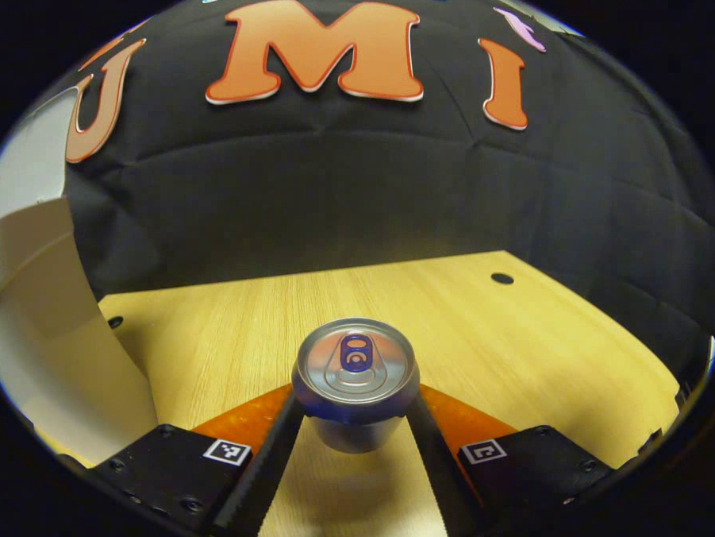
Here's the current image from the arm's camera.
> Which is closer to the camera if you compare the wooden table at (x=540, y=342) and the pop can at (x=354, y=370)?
the pop can
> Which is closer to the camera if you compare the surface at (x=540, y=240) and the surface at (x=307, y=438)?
the surface at (x=307, y=438)
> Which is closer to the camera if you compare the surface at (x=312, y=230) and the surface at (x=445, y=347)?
the surface at (x=445, y=347)
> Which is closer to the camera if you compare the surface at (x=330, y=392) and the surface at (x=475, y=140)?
the surface at (x=330, y=392)
